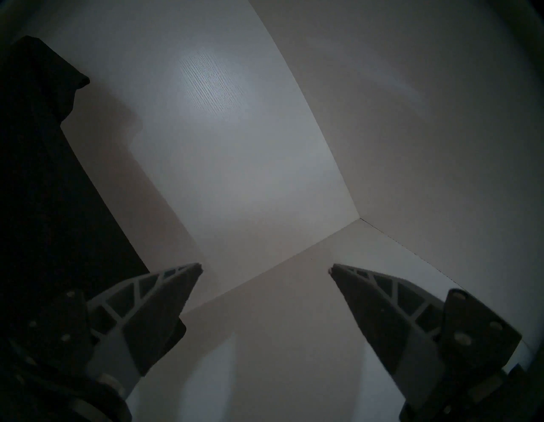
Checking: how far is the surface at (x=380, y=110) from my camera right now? Approximately 0.232 metres.
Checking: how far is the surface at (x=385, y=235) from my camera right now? Approximately 0.415 metres.
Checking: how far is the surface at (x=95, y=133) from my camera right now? Approximately 0.394 metres.
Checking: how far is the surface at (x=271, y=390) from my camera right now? Approximately 0.257 metres.
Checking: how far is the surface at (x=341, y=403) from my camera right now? Approximately 0.200 metres.
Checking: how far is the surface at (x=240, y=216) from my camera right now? Approximately 0.482 metres.
